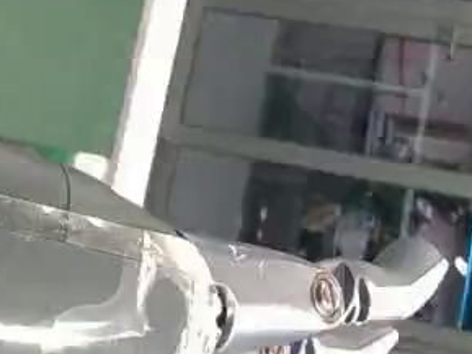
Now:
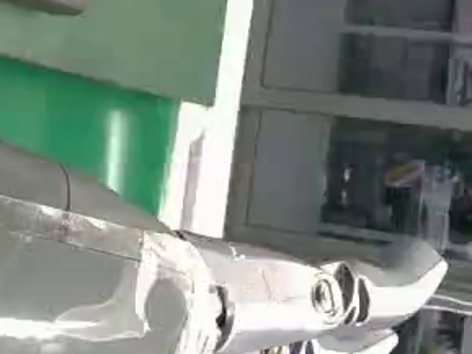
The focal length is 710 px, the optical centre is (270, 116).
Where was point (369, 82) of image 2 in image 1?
[292, 121]
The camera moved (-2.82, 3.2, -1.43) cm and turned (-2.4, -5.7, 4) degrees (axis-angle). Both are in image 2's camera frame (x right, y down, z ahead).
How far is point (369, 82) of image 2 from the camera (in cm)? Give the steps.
Match in image 1: (292, 121)
Lens distortion: small
Corrected for the turn = (292, 121) rotated by (2.4, 5.7, -4) degrees = (362, 87)
Disparity in x = 362 - 369 = -7 px, too small to triangulate
Depth: about 225.4 cm
